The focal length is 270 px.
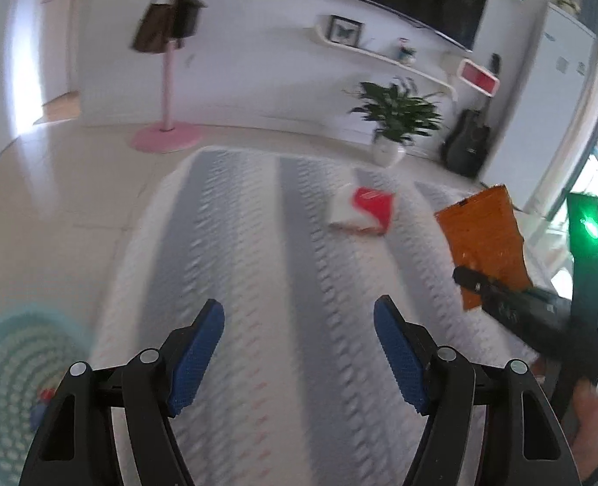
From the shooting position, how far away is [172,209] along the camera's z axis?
10.18 inches

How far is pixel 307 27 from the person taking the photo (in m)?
1.066

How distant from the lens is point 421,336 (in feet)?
0.272

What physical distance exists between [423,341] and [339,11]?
5.145ft

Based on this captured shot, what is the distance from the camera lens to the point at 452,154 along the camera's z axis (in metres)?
1.611

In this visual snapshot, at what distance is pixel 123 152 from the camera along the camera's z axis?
1034 millimetres

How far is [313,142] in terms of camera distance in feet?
4.809

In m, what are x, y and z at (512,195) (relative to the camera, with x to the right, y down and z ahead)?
(1.645, -0.354, 1.555)

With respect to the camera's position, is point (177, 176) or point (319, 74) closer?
point (177, 176)

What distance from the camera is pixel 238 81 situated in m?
1.238

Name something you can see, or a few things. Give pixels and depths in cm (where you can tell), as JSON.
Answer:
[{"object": "black guitar", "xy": [468, 145], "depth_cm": 156.6}, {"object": "wrapper", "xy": [485, 243], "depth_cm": 20.0}, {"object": "teal basket", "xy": [10, 386]}, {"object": "pink coat stand", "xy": [166, 78], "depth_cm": 96.3}, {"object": "potted plant", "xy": [394, 121], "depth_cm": 118.1}]

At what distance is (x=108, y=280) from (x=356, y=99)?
59.66 inches

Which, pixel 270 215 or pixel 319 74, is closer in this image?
pixel 270 215

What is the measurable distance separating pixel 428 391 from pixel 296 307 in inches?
6.13

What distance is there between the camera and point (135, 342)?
0.156 meters

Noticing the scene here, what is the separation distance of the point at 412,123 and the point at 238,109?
947mm

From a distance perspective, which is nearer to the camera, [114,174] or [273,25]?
[114,174]

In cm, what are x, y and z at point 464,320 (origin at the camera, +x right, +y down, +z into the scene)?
(17.6, 8.4, 23.7)
